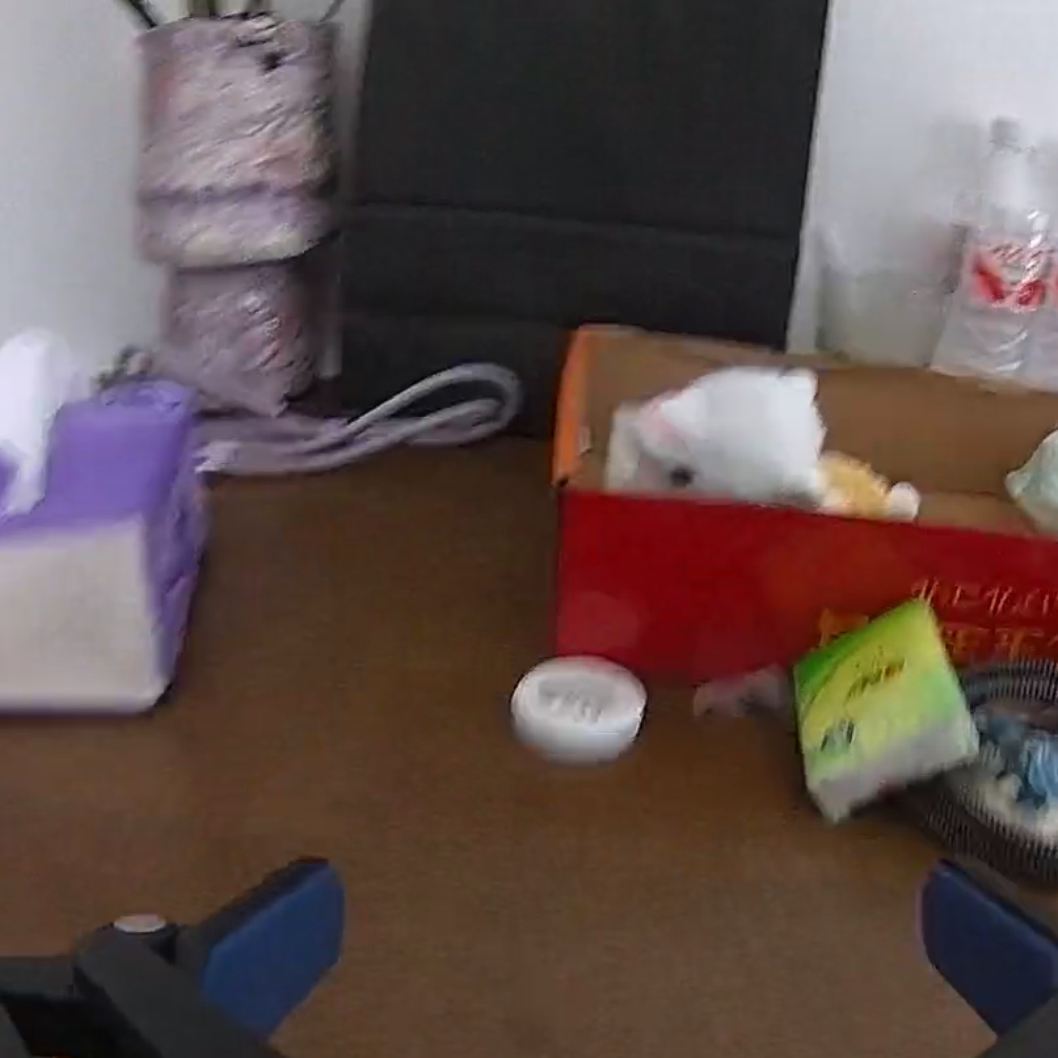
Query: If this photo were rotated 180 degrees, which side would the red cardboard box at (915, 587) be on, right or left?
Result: left
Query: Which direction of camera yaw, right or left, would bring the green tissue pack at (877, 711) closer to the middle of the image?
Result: right
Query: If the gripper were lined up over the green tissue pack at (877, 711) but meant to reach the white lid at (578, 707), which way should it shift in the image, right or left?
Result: left
